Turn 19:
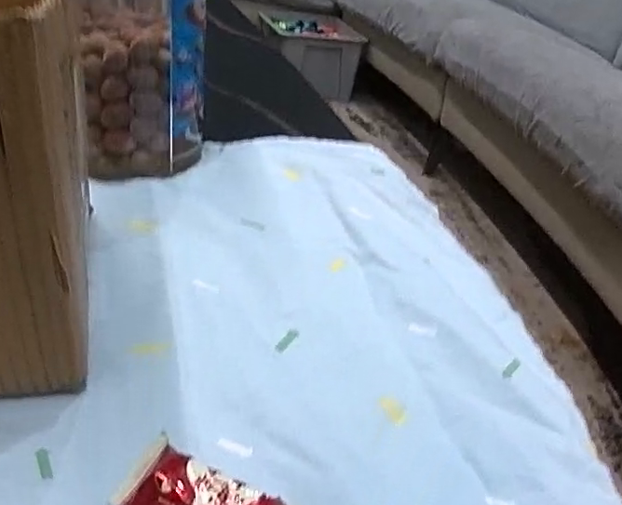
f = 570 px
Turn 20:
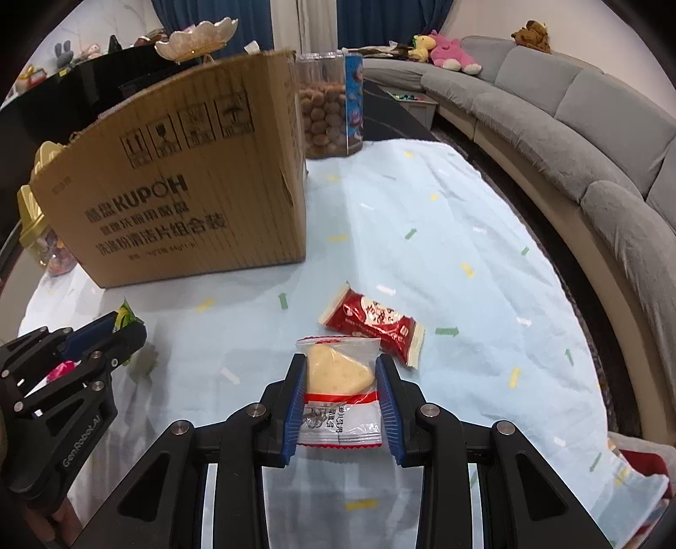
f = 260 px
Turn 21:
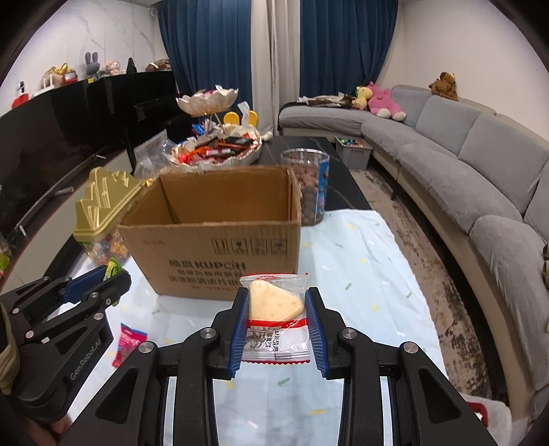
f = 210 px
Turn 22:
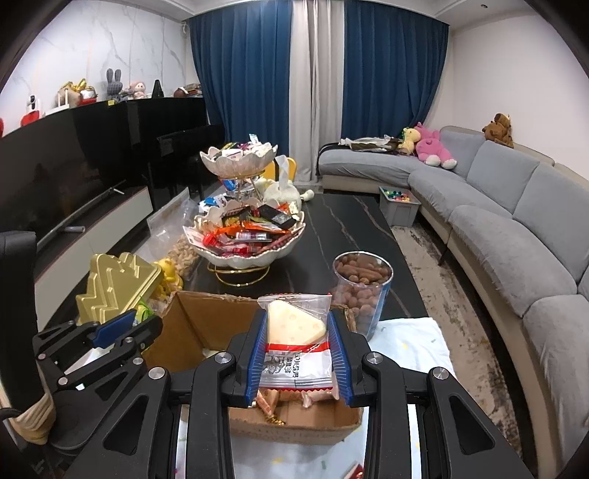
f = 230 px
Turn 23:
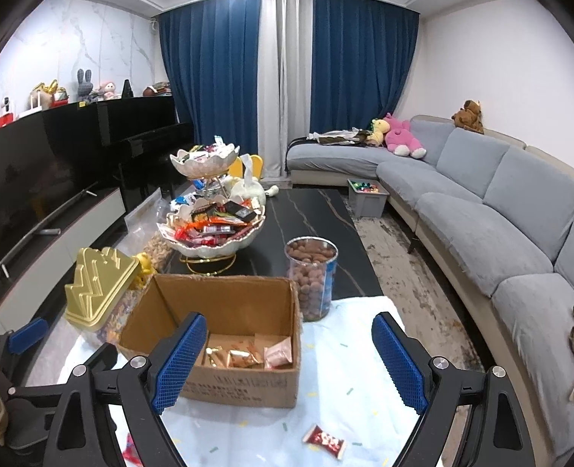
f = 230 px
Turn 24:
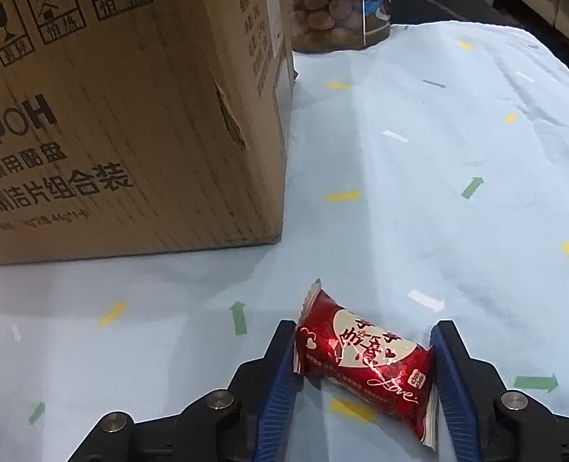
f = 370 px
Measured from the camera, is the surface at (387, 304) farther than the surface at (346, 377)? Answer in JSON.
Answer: {"estimate": true}
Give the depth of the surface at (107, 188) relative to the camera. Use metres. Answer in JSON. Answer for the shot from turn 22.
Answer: {"estimate_m": 1.21}
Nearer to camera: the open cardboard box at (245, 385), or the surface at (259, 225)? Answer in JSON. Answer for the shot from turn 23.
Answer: {"estimate": "open cardboard box at (245, 385)"}
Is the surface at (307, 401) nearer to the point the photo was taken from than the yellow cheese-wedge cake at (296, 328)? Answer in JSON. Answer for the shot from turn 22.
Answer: {"estimate": false}
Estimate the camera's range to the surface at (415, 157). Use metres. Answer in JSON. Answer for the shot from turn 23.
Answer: {"estimate_m": 1.89}
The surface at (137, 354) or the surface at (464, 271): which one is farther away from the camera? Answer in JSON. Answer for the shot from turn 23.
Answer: {"estimate": "surface at (464, 271)"}
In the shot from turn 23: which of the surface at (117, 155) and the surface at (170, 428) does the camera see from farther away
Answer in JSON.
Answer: {"estimate": "surface at (117, 155)"}
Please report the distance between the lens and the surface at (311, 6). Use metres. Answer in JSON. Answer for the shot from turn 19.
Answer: {"estimate_m": 1.80}
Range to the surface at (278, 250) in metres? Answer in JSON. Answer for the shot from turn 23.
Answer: {"estimate_m": 0.66}
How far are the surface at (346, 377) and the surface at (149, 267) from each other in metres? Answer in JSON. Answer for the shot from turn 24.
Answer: {"estimate_m": 0.11}
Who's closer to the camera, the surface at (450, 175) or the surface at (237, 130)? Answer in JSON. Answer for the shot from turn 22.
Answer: {"estimate": "surface at (450, 175)"}
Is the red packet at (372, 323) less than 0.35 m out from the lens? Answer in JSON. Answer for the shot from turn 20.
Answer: {"estimate": true}
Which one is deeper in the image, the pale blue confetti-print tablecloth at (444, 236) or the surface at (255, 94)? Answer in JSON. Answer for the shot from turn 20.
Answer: {"estimate": "pale blue confetti-print tablecloth at (444, 236)"}
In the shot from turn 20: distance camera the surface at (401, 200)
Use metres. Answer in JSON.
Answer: {"estimate_m": 0.24}
